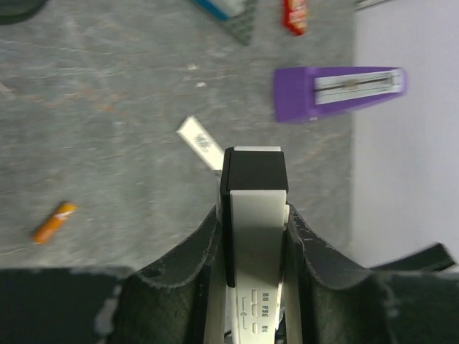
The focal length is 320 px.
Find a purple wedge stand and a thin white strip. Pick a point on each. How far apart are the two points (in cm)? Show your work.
Purple wedge stand: pixel (298, 109), depth ≈ 52.1 cm
Thin white strip: pixel (338, 94), depth ≈ 49.5 cm
Offset across the image ≈ 6.4 cm
Depth offset = 52.1 - 49.5 = 2.6 cm
Distance = sqrt(offset across the image^2 + depth offset^2) = sqrt(6.4^2 + 2.6^2) = 6.9 cm
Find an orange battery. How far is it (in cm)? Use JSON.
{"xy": [48, 229], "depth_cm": 27.8}
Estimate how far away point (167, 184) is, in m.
0.382
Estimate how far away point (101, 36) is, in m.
0.319
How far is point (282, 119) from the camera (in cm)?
54.5
